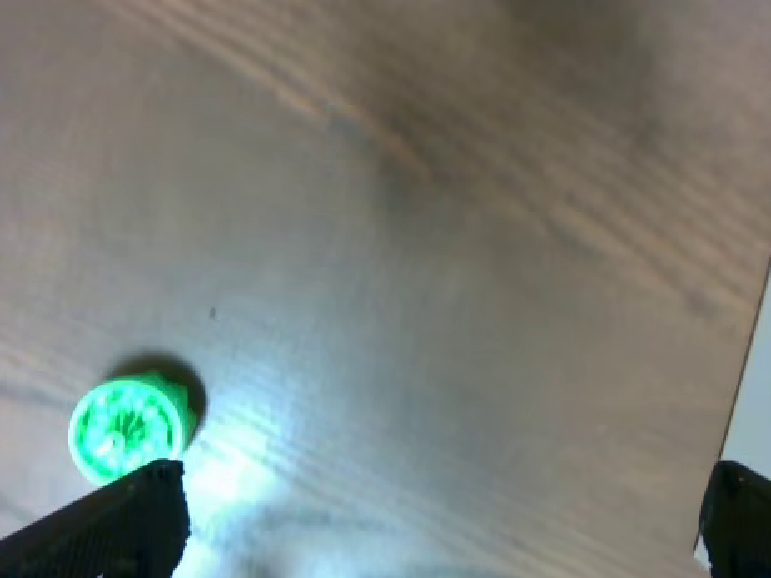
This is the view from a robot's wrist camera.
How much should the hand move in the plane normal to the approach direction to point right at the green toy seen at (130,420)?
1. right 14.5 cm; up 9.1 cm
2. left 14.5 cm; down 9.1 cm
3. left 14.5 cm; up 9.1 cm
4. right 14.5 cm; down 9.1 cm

2

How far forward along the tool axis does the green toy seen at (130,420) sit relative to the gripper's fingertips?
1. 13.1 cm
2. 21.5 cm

1

